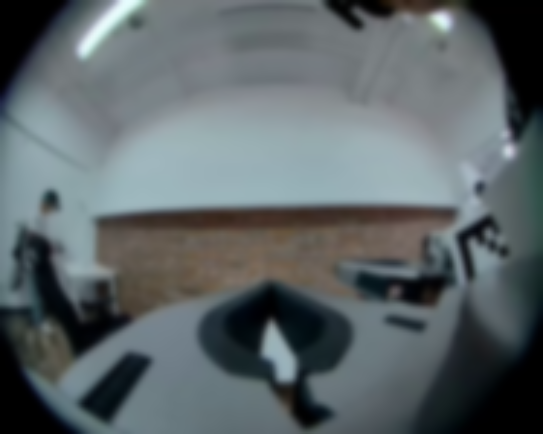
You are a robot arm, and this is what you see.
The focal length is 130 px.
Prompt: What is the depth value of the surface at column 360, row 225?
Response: ~36.6 inches

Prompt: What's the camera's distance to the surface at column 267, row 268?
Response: ~34.8 inches

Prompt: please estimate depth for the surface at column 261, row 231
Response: ~37.1 inches

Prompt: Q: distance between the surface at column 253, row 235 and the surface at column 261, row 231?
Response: ~2.7 inches

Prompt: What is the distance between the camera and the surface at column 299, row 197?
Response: ~32.9 inches

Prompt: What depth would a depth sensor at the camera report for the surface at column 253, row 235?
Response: ~37.0 inches

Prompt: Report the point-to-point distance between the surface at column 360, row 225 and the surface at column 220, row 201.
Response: ~43.3 inches

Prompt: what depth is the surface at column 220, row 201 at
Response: ~33.4 inches

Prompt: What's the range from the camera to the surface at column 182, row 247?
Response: ~36.8 inches

